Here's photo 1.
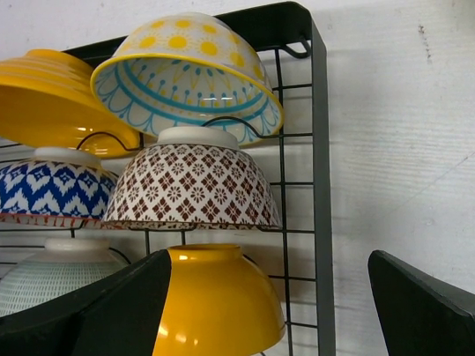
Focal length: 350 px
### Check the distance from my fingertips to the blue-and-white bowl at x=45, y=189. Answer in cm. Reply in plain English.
The separation between the fingertips and the blue-and-white bowl at x=45, y=189 measures 17.2 cm.

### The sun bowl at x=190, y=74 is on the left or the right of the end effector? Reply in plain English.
Relative to the end effector, the sun bowl at x=190, y=74 falls on the left.

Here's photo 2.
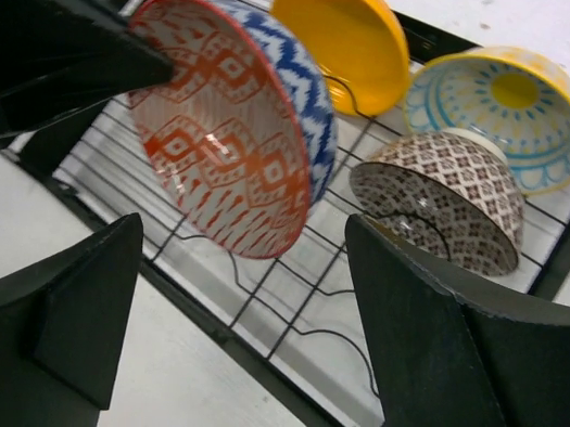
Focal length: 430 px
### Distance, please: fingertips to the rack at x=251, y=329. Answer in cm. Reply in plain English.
From the end effector fingertips to the rack at x=251, y=329 it is 23.1 cm.

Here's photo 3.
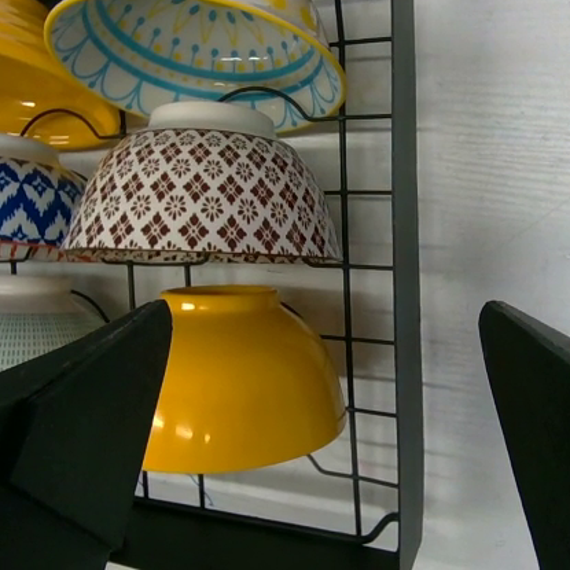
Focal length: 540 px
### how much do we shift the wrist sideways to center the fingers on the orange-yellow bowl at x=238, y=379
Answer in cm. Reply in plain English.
The arm's lateral step to align the jaws with the orange-yellow bowl at x=238, y=379 is 3.2 cm to the left.

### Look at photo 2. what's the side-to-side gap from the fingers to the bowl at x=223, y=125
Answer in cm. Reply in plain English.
Taken left-right from the claw, the bowl at x=223, y=125 is located 1.2 cm to the left.

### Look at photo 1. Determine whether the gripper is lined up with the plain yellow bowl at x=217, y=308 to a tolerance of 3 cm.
Nope.

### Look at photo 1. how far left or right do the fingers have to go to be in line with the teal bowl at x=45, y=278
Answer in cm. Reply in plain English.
The lateral offset of the teal bowl at x=45, y=278 from the gripper fingertips is 15.7 cm to the left.

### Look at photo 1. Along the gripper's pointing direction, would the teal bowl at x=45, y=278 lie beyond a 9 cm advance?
Nope.

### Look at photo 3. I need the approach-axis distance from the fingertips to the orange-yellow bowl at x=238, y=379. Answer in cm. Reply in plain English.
The axial distance from the jaws to the orange-yellow bowl at x=238, y=379 is 0.7 cm.

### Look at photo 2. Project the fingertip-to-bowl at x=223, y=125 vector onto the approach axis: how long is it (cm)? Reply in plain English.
Depth-wise, along the approach, the bowl at x=223, y=125 lies in front of the fingers by 8.5 cm.

